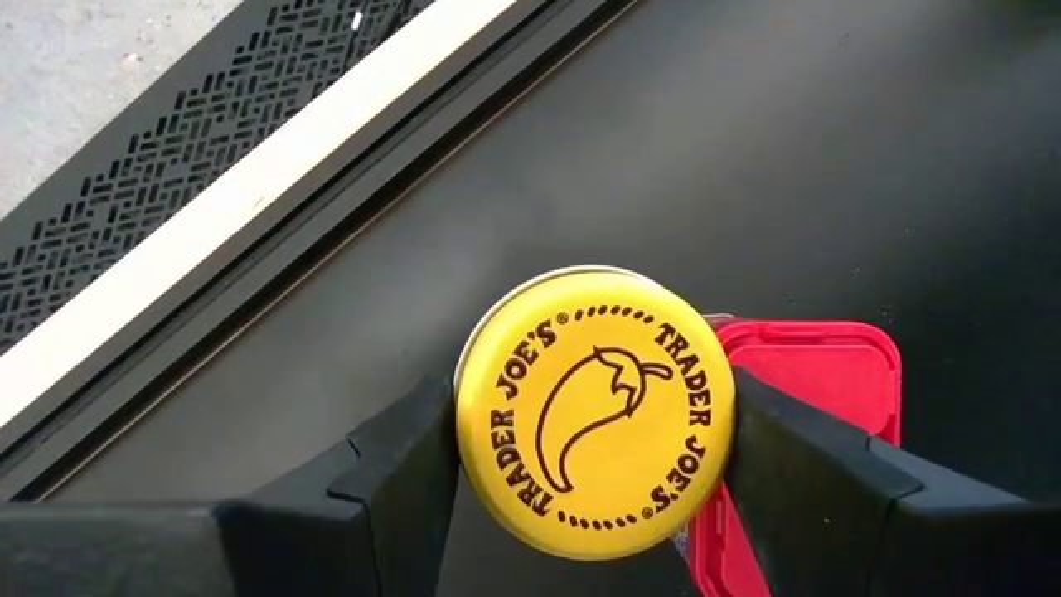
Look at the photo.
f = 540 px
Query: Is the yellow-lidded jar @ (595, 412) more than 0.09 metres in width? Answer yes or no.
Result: No
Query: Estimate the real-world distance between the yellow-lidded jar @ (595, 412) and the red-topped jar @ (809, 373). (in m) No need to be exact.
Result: It comes to 0.06 metres.
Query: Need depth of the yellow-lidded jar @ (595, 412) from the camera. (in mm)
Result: Estimated at 87 millimetres.
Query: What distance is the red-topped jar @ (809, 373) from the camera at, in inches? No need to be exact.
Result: The depth is 5 inches.
